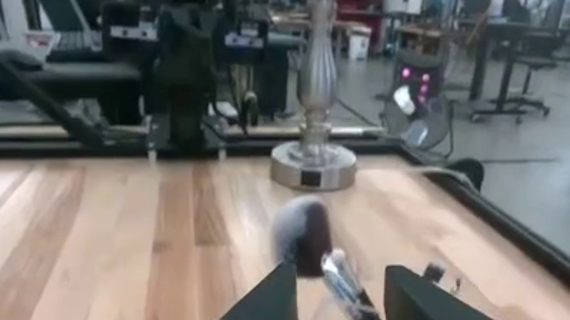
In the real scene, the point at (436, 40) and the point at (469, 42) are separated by 0.34 m, point to point.
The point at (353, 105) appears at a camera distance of 3.99 m.
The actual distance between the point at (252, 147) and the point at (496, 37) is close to 4.50 m.
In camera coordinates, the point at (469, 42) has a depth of 4.60 m.
